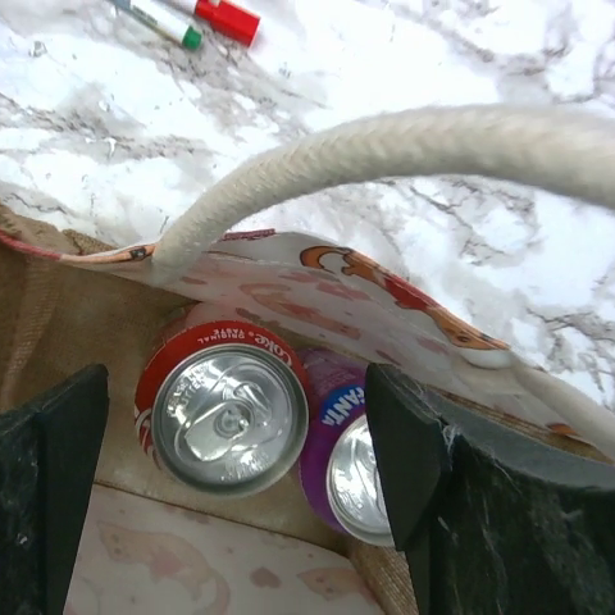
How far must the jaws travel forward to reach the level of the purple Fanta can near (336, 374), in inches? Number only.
1.3
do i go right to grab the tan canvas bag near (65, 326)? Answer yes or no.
no
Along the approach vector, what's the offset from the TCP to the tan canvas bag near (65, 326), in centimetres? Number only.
8.2
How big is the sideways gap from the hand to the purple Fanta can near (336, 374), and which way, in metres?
right by 0.040
